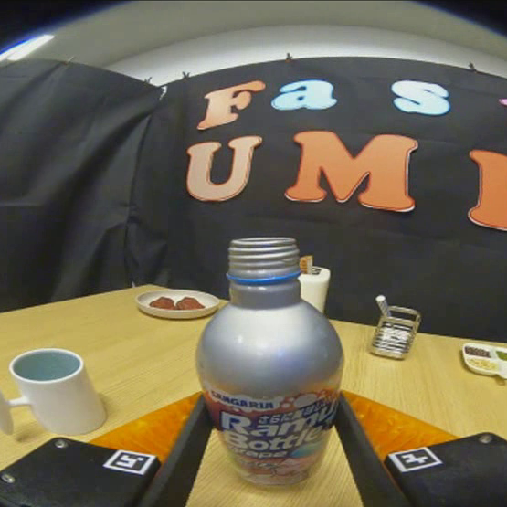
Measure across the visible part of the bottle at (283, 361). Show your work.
True size ≈ 5.9 cm
Edges: (196, 361), (343, 361)
Apparent size = 343 − 196 = 147 px
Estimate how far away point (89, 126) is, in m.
0.761
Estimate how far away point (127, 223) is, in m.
1.044
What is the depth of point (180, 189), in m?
1.008
